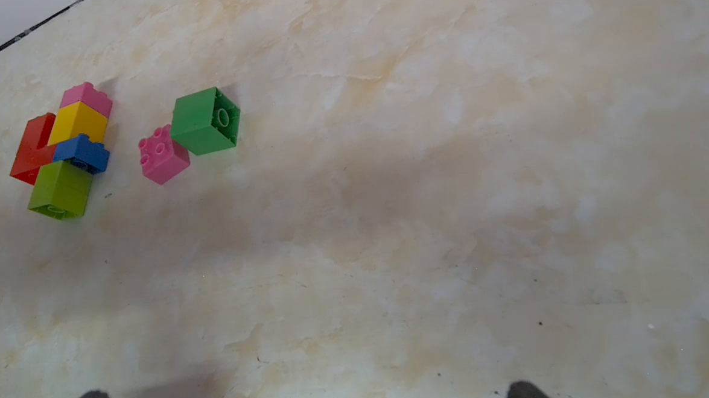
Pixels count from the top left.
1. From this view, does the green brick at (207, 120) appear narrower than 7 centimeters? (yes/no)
Yes
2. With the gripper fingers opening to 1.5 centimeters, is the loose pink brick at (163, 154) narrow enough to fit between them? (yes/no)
No
